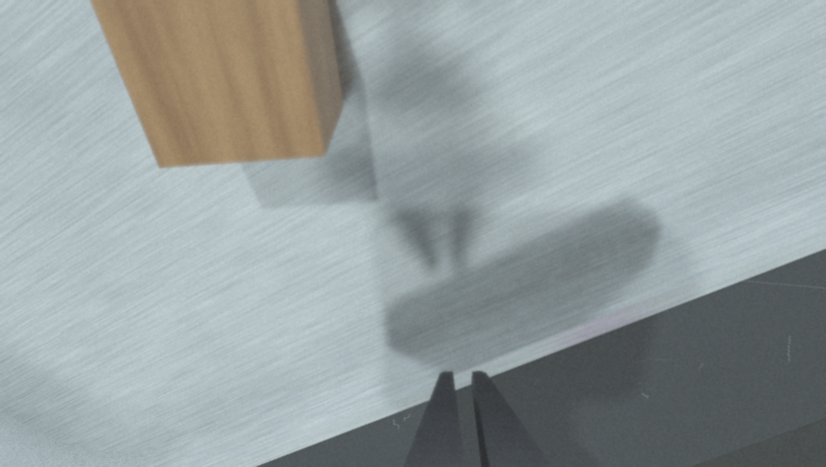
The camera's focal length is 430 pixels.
For alignment with the cube, is a rightward move of the end effector required?
Answer:
No
How much reach is still needed along the approach axis to get level with the spot at pixel (780,380), in inches? A rough figure will do.
Answer:
About 1 inch
Which is the shorter reach from the fingertips, the spot at pixel (34,417) or the spot at pixel (433,89)?
Answer:
The spot at pixel (433,89)
How big is the sideways gap from the hand to the spot at pixel (780,380), and which way, in inches? A rough figure will do.
Answer:
4 inches right
How much higher or lower than the tool line is the cube, as seen by the wrist camera, in inches? A rough figure will do.
Answer:
3 inches up
